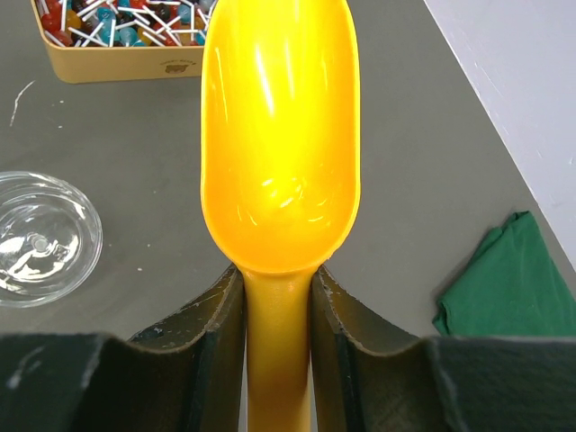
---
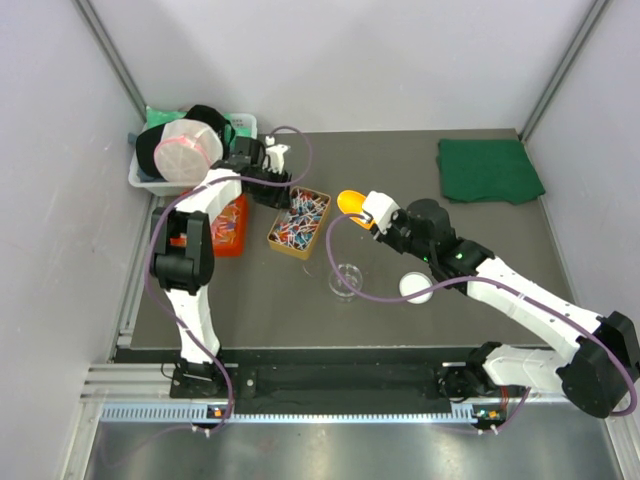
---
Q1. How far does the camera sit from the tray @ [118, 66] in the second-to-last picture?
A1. That's 11.0 in.

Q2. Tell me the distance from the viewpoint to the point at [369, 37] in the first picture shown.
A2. 17.3 in, roughly.

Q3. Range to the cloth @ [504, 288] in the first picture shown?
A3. Approximately 17.7 in.

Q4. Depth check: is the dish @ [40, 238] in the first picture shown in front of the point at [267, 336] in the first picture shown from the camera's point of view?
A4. nope

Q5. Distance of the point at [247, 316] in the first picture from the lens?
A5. 4.9 in, roughly.

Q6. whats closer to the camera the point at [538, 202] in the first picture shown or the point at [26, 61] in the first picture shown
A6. the point at [26, 61] in the first picture shown

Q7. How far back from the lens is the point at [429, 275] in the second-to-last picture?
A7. The point at [429, 275] in the second-to-last picture sits about 16.7 in away.

